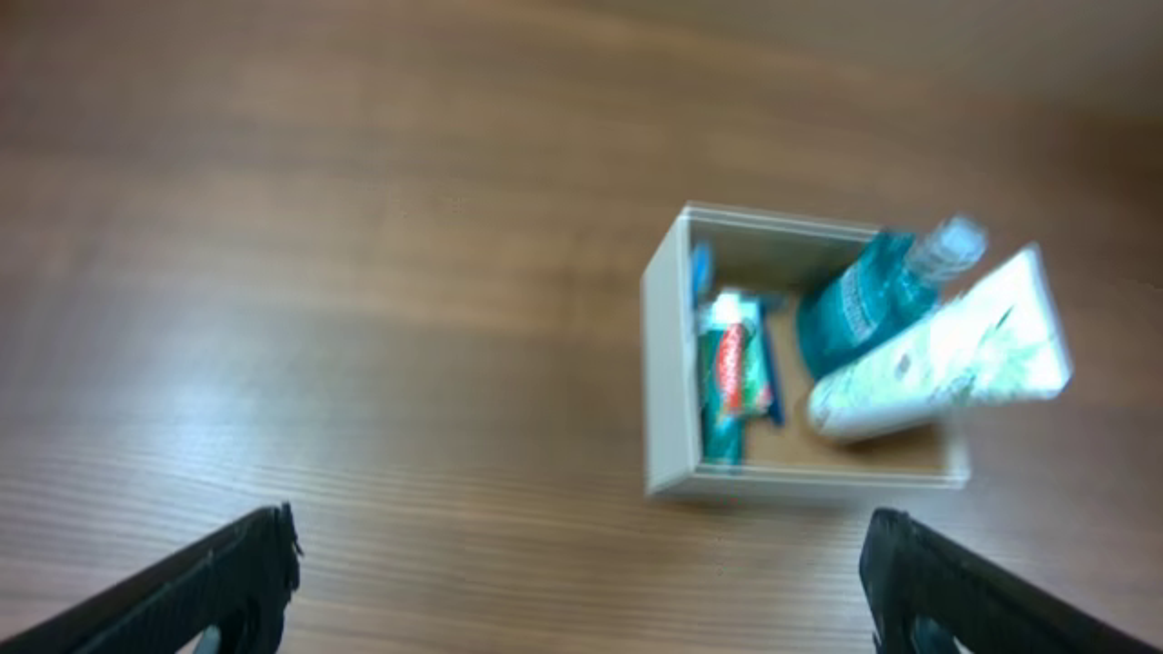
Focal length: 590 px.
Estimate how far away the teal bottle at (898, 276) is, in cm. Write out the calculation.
True size ≈ 15.5 cm
Edges: (803, 358), (966, 219)
Apparent size = √((966 - 803)² + (358 - 219)²) = 214 px
Distance from the camera = focal length × true size / apparent size = 590 × 15.5 / 214 = 42.7 cm
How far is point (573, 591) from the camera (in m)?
0.40
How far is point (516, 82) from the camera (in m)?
0.56
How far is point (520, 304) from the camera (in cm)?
47.5
